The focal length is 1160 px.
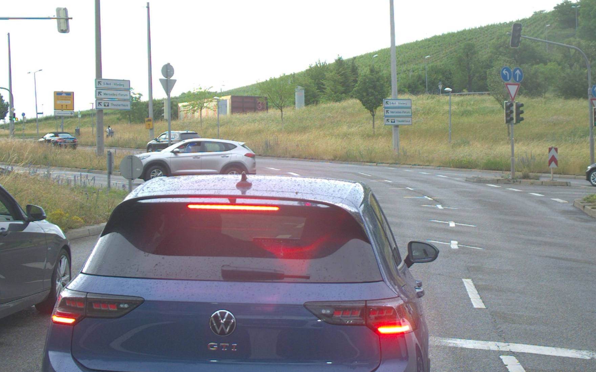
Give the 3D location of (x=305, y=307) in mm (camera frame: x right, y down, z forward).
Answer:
(29, 488, 4698)

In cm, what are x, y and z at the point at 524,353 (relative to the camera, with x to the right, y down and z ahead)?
(190, 140, 973)

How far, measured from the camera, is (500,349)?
32.3 feet

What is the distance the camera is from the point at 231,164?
40.2 meters

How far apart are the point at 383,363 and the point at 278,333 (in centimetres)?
45

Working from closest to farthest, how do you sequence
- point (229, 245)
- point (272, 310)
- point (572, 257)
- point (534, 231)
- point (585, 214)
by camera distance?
point (272, 310) → point (229, 245) → point (572, 257) → point (534, 231) → point (585, 214)

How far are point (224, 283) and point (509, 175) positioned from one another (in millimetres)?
42514

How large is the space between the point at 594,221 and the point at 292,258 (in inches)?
892

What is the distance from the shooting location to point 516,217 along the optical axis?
27.3 metres

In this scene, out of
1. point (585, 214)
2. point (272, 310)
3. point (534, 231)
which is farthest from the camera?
point (585, 214)

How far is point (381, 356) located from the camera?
4.75 meters

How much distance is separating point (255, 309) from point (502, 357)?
200 inches

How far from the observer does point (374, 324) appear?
4717mm

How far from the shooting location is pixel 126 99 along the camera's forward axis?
193ft

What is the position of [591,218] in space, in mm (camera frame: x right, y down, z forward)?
(6846, 745, 27089)

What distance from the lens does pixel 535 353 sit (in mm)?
9765

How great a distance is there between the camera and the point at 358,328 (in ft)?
15.2

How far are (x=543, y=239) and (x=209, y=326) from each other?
1819 centimetres

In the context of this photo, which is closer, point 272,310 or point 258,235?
point 272,310

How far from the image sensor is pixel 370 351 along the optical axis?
467 centimetres

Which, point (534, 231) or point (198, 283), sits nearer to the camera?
point (198, 283)

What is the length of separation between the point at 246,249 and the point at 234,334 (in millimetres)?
411
